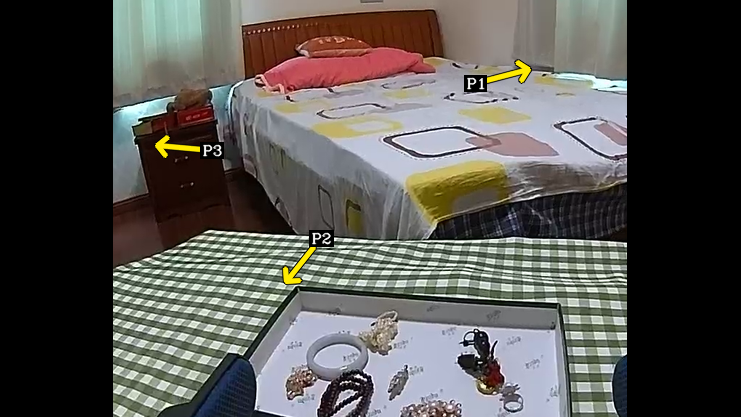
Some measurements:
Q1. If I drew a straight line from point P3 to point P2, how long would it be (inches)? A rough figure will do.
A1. 73 inches

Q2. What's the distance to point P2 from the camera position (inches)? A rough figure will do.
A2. 26 inches

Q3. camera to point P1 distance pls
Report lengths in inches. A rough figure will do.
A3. 88 inches

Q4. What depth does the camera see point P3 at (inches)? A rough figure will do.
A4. 84 inches

